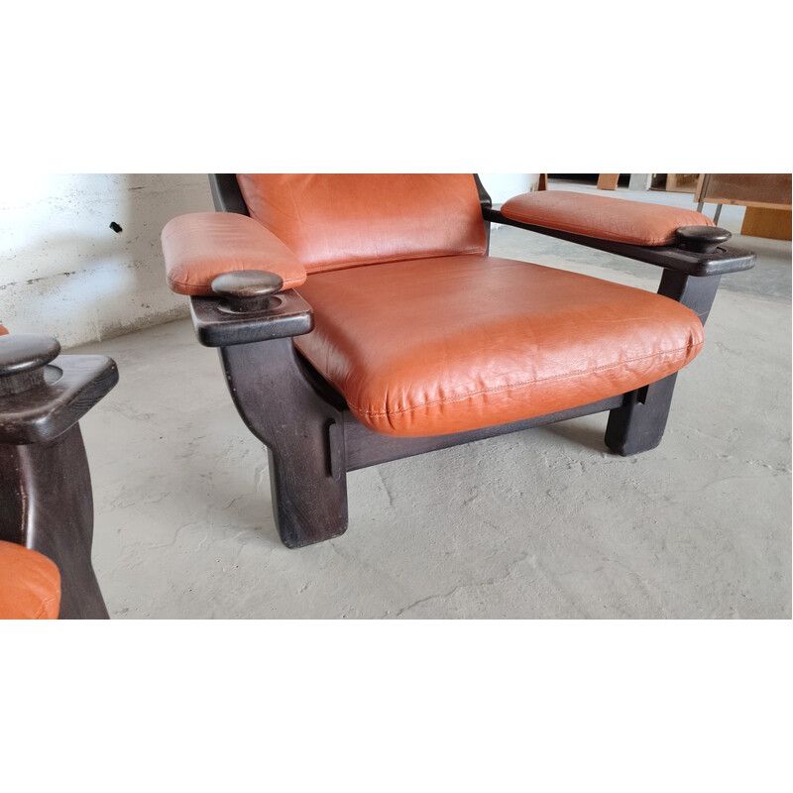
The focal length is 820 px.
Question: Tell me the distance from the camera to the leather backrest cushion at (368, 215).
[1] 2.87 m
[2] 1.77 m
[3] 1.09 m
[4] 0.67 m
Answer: 2

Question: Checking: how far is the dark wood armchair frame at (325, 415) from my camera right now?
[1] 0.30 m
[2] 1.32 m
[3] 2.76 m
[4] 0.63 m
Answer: 2

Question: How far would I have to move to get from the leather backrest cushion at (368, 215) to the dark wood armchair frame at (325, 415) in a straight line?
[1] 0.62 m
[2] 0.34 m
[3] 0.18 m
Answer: 1

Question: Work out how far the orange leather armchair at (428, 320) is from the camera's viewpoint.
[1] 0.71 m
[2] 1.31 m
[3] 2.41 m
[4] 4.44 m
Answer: 2

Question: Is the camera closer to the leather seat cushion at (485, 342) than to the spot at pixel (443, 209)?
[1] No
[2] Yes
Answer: 2

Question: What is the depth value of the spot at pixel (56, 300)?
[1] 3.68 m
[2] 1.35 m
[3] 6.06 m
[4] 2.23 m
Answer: 4

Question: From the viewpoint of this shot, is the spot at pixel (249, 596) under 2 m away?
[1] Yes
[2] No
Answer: 1

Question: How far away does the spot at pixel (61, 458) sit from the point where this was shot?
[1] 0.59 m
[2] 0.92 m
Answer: 2

